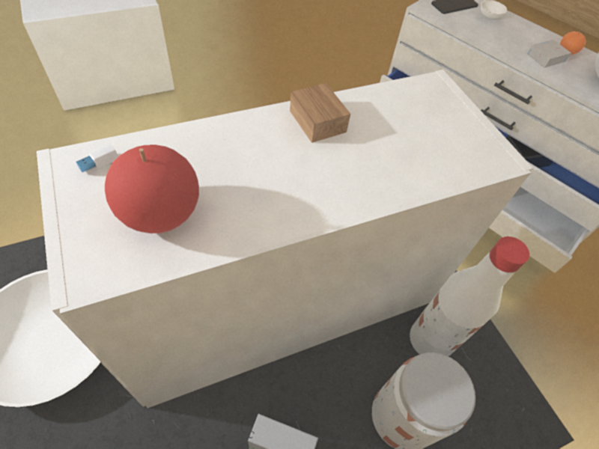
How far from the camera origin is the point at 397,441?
1.568 feet

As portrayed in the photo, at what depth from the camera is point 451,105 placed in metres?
0.442

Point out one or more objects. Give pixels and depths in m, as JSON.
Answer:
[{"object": "block", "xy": [319, 112], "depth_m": 0.386}, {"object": "jar", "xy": [424, 402], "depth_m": 0.414}, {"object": "bottle", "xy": [467, 299], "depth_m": 0.452}, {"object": "bowl", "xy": [37, 346], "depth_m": 0.540}]

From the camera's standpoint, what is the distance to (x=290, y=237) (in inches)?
13.17

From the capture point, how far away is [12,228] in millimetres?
1359

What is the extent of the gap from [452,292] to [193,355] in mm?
279

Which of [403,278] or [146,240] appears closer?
[146,240]

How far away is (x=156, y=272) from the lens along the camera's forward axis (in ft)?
1.014

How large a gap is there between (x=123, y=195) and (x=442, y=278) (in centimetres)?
40.6

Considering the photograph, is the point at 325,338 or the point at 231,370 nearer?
the point at 231,370

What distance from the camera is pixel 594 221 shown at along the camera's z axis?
1.242 m

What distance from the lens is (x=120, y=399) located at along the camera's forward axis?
1.691 ft

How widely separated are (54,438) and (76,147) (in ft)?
1.112

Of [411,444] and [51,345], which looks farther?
[51,345]

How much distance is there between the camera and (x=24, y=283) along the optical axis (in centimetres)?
55.0

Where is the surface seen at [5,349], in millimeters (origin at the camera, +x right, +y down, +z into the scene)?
(-358, 152, 529)

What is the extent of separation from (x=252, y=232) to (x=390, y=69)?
136.3 centimetres

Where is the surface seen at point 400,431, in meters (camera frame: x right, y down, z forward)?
(0.105, 0.216, 0.452)
